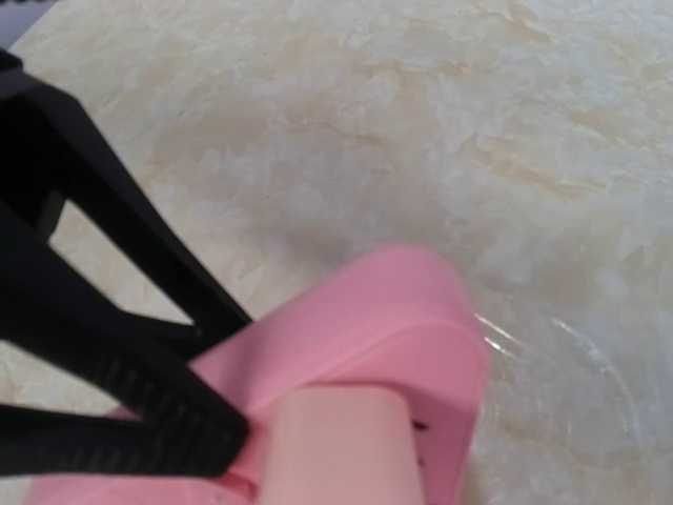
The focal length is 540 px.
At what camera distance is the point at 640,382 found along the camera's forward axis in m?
0.217

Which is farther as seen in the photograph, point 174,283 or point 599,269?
point 599,269

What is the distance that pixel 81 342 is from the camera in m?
0.079

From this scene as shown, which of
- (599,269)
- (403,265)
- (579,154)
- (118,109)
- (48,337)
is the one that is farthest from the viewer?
(118,109)

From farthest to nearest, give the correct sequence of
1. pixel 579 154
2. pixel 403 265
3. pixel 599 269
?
pixel 579 154 → pixel 599 269 → pixel 403 265

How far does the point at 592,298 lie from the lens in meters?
0.239

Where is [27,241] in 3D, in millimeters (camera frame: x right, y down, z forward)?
(-48, -2, 78)

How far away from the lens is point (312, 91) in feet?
1.121

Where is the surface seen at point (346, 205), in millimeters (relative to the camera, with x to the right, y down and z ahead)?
(8, -26, 294)

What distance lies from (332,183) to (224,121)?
0.316 ft

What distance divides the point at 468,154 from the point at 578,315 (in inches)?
4.25

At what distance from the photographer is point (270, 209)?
0.998 feet

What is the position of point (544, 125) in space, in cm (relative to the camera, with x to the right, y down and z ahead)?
(12.2, -7.2, 29.0)

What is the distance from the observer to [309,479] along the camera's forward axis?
3.11 inches

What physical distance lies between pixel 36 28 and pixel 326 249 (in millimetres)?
419

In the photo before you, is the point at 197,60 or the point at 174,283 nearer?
the point at 174,283

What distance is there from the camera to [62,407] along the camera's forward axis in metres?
0.274

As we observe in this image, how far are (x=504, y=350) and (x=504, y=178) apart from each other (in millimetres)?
96

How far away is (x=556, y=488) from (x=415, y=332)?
16.1 centimetres

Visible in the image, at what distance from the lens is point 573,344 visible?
23.2cm

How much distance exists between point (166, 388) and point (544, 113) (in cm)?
27.6

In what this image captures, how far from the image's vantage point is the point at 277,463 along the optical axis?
8.6cm

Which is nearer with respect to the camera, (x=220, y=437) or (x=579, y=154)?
(x=220, y=437)
